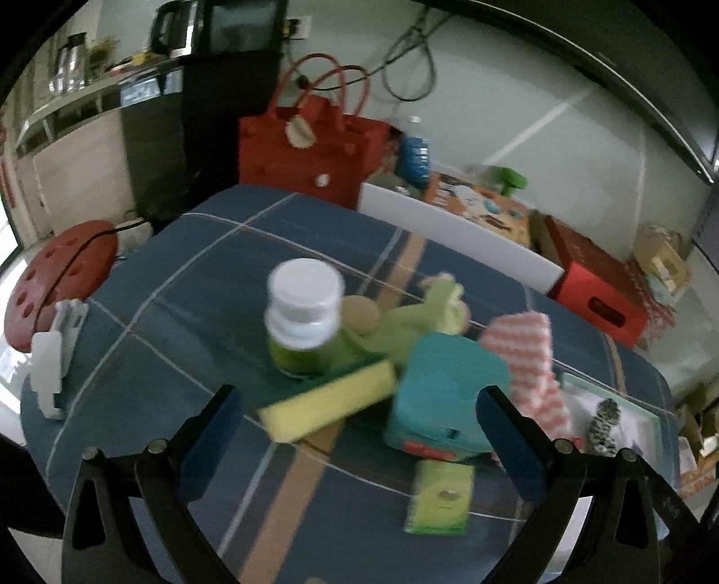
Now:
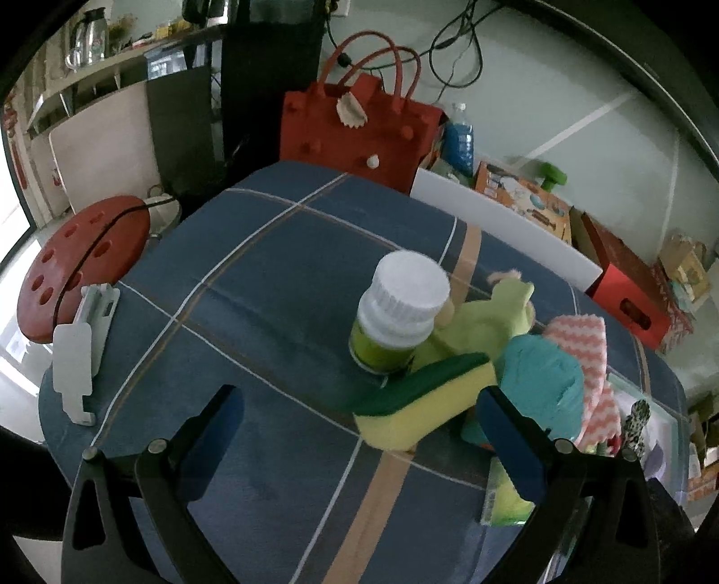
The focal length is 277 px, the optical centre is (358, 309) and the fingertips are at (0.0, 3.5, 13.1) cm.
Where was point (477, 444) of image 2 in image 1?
[397, 447]
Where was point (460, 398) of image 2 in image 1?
[355, 396]
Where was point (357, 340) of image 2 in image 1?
[270, 344]
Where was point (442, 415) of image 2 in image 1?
[337, 413]
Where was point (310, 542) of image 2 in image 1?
[228, 531]
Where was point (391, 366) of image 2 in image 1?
[305, 369]
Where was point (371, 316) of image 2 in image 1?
[273, 320]
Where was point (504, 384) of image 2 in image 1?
[406, 383]
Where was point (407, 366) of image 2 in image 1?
[324, 370]
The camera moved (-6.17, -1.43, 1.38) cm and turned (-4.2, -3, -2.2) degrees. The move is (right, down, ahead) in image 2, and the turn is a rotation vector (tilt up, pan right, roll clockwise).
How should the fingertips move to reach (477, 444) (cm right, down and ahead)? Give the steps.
Same point in image 1: (397, 447)
Lens distortion: too large to triangulate
Depth by eye ≈ 20.3 cm
Right of the camera ≈ 10.2 cm
Down from the camera ≈ 11.7 cm
Offset = (right, down, depth) − fingertips = (10.2, 11.7, 20.3) − (0.0, 3.5, 13.1) = (10.2, 8.2, 7.2) cm
Between the fingers? no
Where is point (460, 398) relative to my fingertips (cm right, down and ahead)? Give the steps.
Same point in image 1: (355, 396)
Lens distortion: too large to triangulate
Depth by eye ≈ 16.5 cm
Right of the camera ≈ 6.6 cm
Down from the camera ≈ 5.8 cm
Offset = (right, down, depth) − fingertips = (6.6, 5.8, 16.5) − (0.0, 3.5, 13.1) = (6.6, 2.3, 3.4) cm
Between the fingers? no
